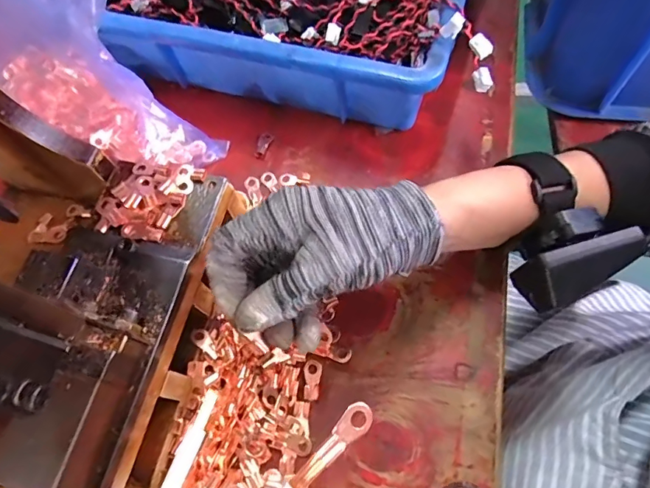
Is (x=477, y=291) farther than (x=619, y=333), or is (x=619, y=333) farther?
(x=619, y=333)

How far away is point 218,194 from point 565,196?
21.1 centimetres

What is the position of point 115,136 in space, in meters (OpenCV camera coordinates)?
(-0.164, -0.084, 0.352)

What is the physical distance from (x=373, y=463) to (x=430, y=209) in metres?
0.158

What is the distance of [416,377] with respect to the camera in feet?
0.952

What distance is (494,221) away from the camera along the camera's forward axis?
258 mm

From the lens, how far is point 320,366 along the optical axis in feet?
0.975

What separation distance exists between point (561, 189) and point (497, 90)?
0.496 ft

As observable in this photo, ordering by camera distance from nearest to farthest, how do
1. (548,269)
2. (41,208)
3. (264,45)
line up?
1. (548,269)
2. (264,45)
3. (41,208)

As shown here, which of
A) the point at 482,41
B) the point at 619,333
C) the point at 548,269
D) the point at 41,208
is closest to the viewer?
the point at 548,269

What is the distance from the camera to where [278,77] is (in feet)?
1.128

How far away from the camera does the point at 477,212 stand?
0.247 m

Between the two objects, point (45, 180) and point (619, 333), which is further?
point (619, 333)

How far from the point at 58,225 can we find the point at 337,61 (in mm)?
243

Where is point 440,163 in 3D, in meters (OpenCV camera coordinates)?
(0.091, -0.063, 0.354)

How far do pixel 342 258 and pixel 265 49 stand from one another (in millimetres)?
177

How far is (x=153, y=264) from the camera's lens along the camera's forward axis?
267 millimetres

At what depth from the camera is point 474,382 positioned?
28.5cm

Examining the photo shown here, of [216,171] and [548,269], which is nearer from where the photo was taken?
[548,269]

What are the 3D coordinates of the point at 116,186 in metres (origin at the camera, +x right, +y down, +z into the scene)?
(-0.139, -0.038, 0.299)

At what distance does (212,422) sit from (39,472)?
10.7cm

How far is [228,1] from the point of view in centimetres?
40.5

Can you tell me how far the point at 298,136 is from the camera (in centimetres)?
37.8
